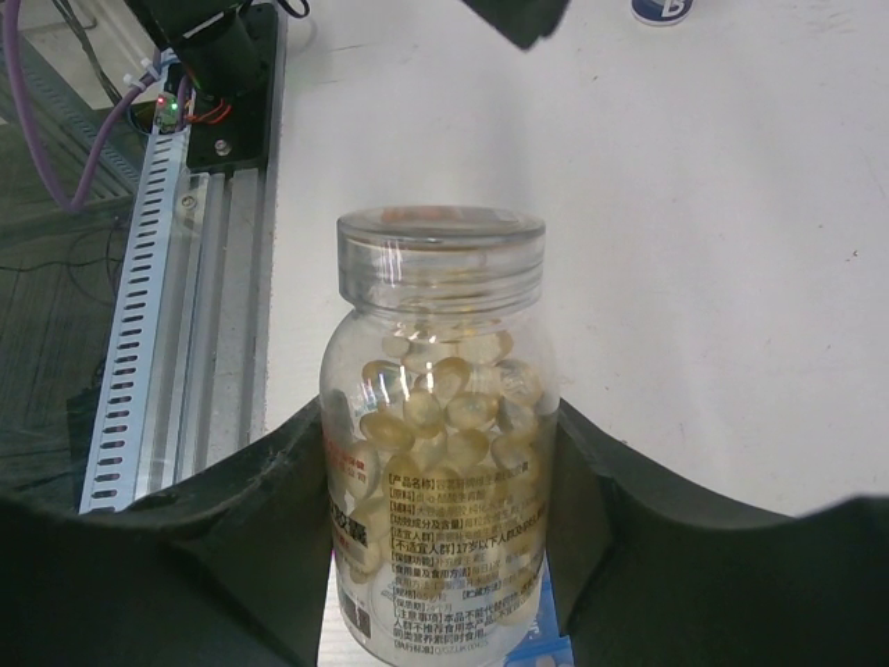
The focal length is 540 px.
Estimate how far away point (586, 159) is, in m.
0.418
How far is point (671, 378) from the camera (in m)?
0.343
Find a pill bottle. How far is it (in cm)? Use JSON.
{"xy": [439, 388], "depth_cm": 9.6}
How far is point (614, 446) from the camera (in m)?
0.101
